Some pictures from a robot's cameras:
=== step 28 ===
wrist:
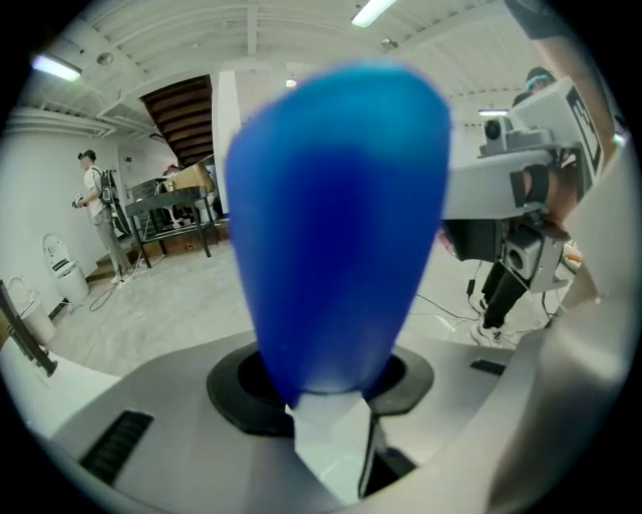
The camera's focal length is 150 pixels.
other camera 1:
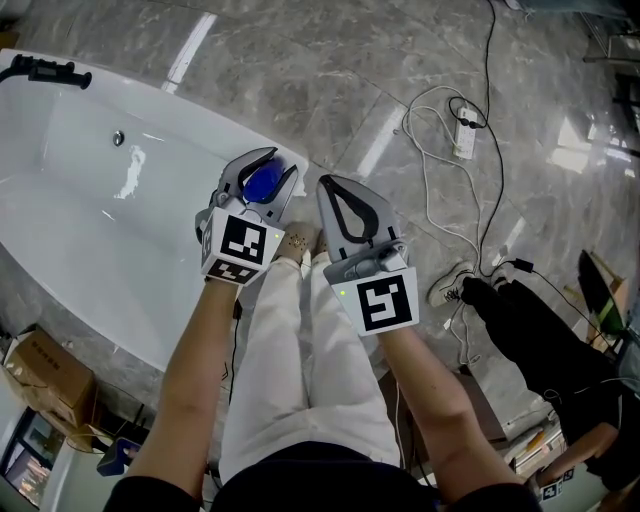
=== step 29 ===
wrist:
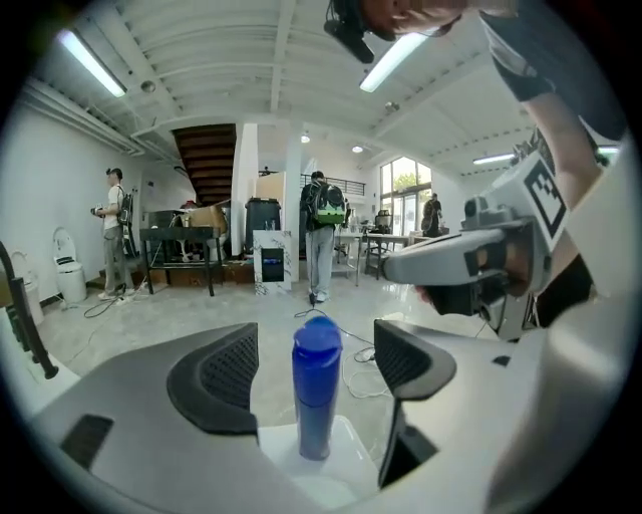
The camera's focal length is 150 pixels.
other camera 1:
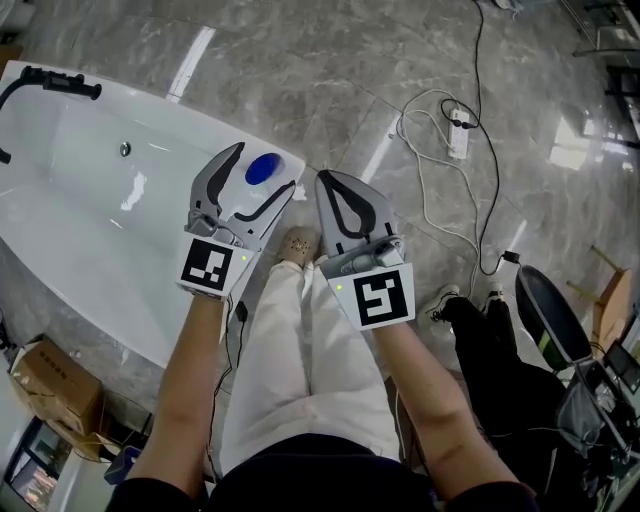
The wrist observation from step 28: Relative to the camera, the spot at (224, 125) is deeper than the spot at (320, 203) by 163 cm.
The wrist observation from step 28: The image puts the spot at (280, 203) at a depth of 10 cm.
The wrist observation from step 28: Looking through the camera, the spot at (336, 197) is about 10 cm away.
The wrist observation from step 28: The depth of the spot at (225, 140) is 185 cm.
